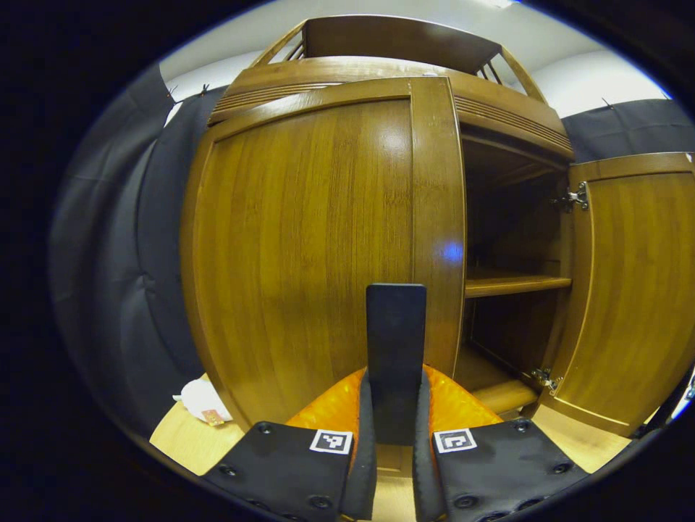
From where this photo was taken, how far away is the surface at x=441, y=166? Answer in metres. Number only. 0.138
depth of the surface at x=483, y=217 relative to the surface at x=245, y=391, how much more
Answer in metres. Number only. 0.289
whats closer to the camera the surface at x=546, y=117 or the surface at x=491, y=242 surface at x=546, y=117
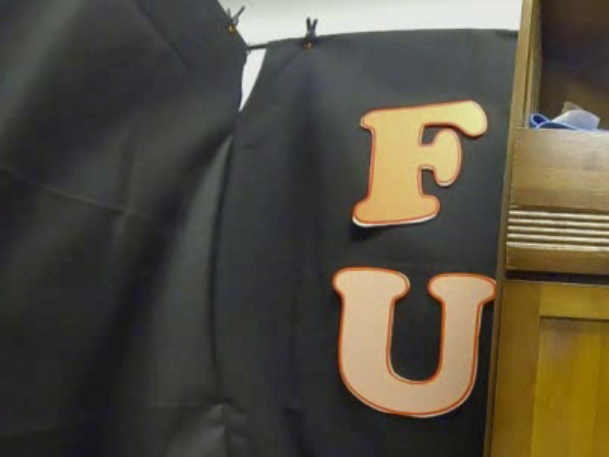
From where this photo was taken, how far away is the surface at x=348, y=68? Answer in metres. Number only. 1.156
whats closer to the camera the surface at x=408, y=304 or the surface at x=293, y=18 surface at x=408, y=304
